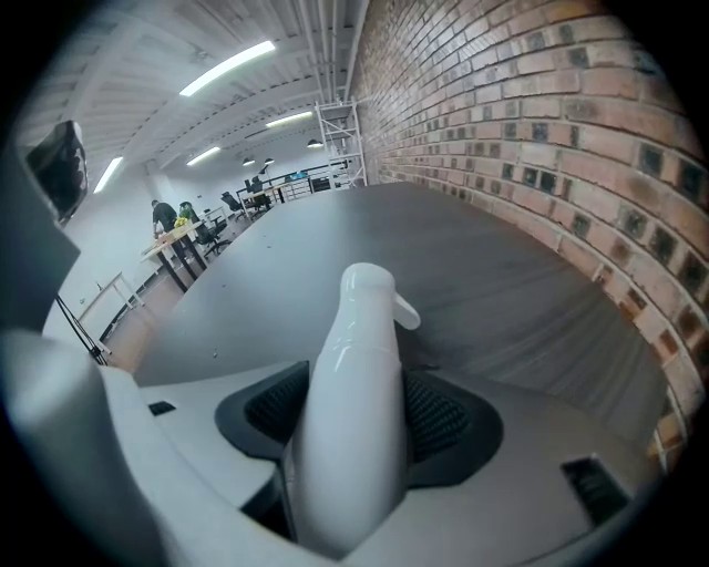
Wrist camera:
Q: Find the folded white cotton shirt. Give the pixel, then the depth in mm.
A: I don't see a folded white cotton shirt.
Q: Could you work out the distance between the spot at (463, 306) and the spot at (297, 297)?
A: A string stretched from the spot at (463, 306) to the spot at (297, 297) would measure 213 mm.
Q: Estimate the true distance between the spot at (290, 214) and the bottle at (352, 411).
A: The bottle at (352, 411) lies at a distance from the spot at (290, 214) of about 700 mm.
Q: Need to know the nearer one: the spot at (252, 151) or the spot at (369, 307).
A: Comparing how far the spot at (252, 151) and the spot at (369, 307) are from the camera, the nearer is the spot at (369, 307).
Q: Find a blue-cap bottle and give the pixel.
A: No blue-cap bottle in view, so I can't say.
